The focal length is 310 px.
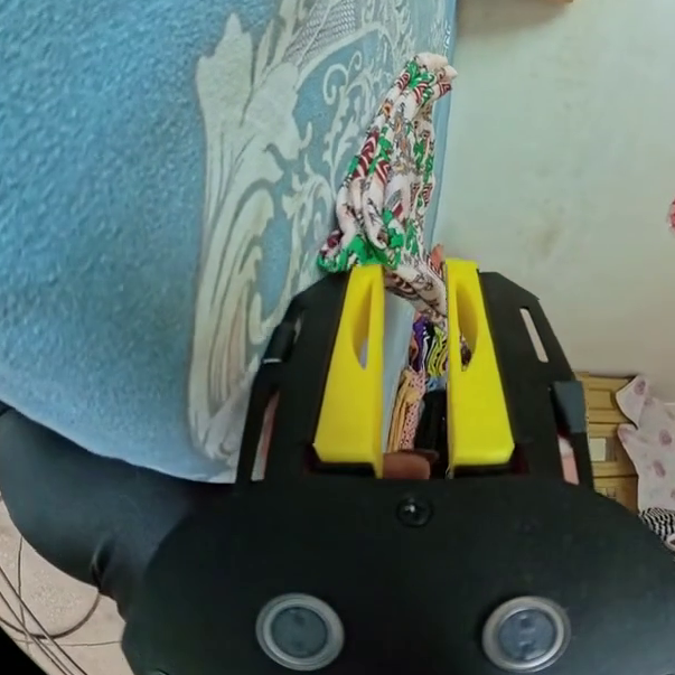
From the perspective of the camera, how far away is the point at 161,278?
7.2 cm

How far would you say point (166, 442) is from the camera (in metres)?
0.097

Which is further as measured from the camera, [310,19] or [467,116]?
[467,116]

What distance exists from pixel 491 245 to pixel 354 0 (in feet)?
4.516

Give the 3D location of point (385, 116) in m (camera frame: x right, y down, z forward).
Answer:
(0.033, -0.180, 0.215)

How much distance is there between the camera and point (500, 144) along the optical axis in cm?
85.8

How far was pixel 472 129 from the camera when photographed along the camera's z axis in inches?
33.32

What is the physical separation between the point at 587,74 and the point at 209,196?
1161 mm

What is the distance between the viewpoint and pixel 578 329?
1.582 meters

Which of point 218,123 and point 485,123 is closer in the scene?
point 218,123

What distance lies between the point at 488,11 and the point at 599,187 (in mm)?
789

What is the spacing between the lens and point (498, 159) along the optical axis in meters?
0.908

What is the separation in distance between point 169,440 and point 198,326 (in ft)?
0.137

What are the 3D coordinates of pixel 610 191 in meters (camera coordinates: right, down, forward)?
(1.046, -0.530, 0.810)

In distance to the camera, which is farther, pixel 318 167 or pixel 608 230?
pixel 608 230

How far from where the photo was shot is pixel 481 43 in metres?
0.584

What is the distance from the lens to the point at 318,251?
0.592ft

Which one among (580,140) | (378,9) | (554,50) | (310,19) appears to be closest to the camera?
(310,19)

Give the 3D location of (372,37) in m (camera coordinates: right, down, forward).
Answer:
(0.012, -0.211, 0.157)

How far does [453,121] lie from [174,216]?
3.708 ft

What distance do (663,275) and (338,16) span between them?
6.116 ft

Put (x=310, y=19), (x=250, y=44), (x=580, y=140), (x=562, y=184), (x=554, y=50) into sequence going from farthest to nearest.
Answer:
(x=562, y=184), (x=580, y=140), (x=554, y=50), (x=310, y=19), (x=250, y=44)

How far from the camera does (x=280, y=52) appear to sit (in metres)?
0.087
